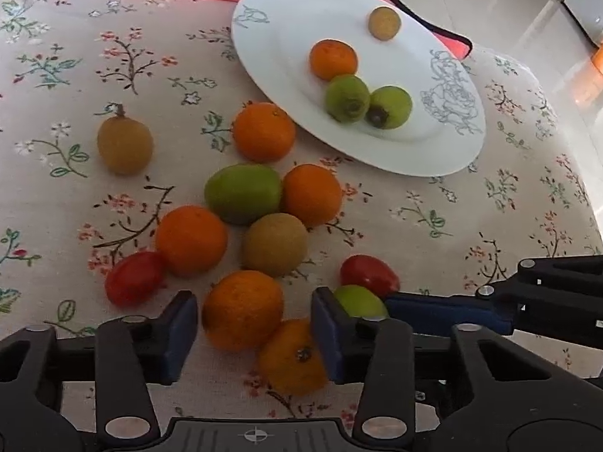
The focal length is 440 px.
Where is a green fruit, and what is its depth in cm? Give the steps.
Pixel: (244, 193)
Opposite edges: (205, 194), (281, 194)
Size in pixels = 281 - 205 = 76 px
Physical size ~ 3.5 cm
Depth = focal length * physical size / size in pixels = 440 * 3.5 / 76 = 20.3 cm
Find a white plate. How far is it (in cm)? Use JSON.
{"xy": [280, 18], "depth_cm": 30.7}
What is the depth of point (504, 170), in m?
0.312
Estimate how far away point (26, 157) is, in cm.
19.4
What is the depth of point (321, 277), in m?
0.207
